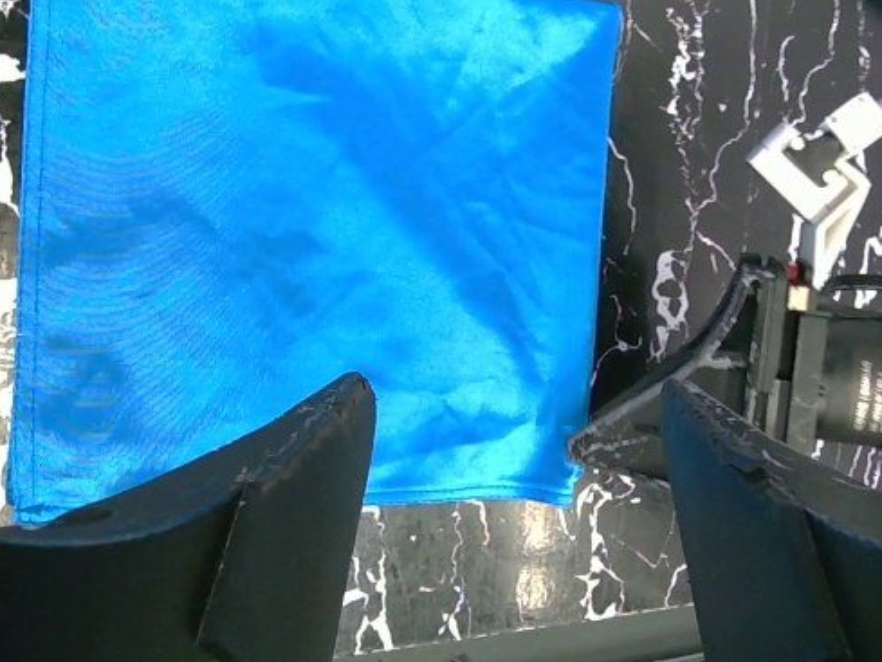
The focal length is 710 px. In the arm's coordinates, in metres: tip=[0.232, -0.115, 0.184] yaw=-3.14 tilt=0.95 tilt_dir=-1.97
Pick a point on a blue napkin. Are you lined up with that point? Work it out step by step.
Blue napkin: pixel (318, 134)
Going straight down, the gripper lands at: (329, 337)
Offset right in the picture ≈ -0.007 m
Offset up in the picture ≈ 0.085 m
Picture right, in the arm's axes = (cos(yaw), sin(yaw)) = (cos(-3.14), sin(-3.14)) = (-1.000, -0.002)
Picture up, in the arm's axes = (-sin(yaw), cos(yaw)) = (0.002, -1.000)
Move = offset right · picture right + offset up · picture up = -0.007 · (-1.000, -0.002) + 0.085 · (0.002, -1.000) = (0.007, -0.085) m
Target = tip + move = (0.232, -0.115) + (0.007, -0.085) = (0.239, -0.200) m
Length of the move = √(0.007² + (-0.085)²) = 0.085 m
Lined up (within 0.02 m)? 0.085 ≥ 0.02, so no
